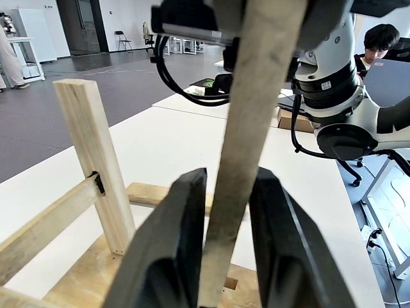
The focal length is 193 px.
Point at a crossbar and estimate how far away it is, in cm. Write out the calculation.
Location: (38, 224)
Edge pixels: (35, 216), (54, 238)
Span in pixels = √((54 - 35)² + (238 - 216)²) = 29 px
Actual span ≈ 2.3 cm
Depth = focal length · actual span / span in pixels = 193 · 2.3 / 29 = 15.3 cm
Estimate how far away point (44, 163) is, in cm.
47.5
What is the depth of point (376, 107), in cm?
26.5
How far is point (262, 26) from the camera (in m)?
0.06
